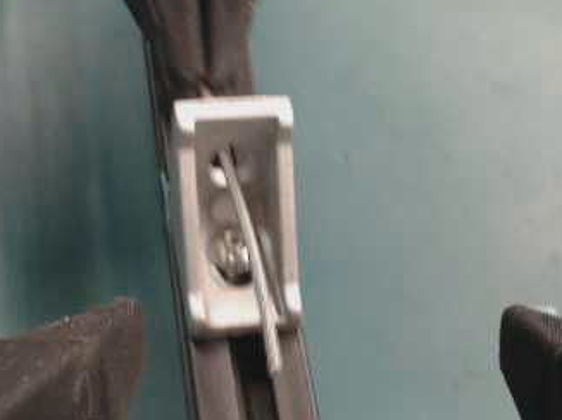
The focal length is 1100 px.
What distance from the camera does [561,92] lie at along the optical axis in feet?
0.918

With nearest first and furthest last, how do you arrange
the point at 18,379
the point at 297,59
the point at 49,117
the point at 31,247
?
1. the point at 18,379
2. the point at 31,247
3. the point at 49,117
4. the point at 297,59

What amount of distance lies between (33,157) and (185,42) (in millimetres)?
82

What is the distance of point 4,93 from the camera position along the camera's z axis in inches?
10.08

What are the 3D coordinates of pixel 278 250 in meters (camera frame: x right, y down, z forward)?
(0.000, 0.007, 0.184)

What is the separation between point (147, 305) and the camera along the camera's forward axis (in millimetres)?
225

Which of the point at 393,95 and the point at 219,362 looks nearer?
the point at 219,362

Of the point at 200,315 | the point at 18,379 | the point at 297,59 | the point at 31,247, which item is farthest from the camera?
the point at 297,59

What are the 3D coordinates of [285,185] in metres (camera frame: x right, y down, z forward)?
(0.001, -0.004, 0.181)

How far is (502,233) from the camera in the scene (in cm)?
25.0

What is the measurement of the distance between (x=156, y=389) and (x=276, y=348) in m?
0.044

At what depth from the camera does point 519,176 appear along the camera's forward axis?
261 mm

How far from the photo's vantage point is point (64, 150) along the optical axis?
0.813 ft

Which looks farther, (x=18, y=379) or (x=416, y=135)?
(x=416, y=135)

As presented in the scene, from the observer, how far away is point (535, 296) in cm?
24.0

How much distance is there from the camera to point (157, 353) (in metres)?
0.219

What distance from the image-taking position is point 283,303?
0.182m

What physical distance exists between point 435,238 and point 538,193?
0.030m

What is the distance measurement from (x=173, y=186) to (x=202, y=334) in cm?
2.7

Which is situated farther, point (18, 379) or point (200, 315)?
point (200, 315)

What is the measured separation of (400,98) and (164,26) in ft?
0.355

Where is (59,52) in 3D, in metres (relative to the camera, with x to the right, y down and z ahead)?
(-0.053, -0.038, 0.266)

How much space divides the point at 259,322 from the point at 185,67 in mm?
43
